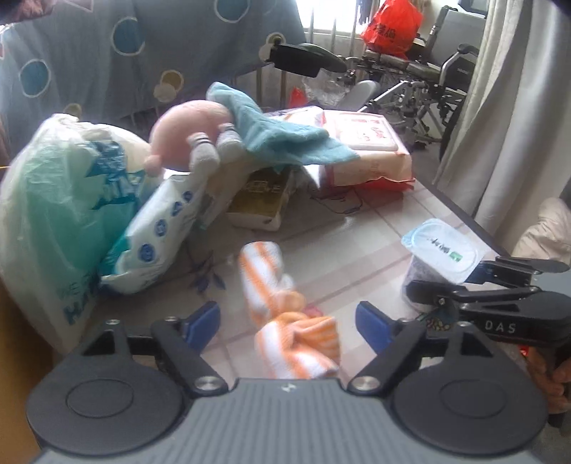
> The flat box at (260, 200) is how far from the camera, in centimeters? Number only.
28.0
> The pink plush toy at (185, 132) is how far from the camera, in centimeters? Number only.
23.6
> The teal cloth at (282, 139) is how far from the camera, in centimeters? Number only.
24.9
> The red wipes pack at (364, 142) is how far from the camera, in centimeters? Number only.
34.0
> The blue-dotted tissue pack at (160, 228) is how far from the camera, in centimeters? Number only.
19.0
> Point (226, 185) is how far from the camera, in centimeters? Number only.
27.4
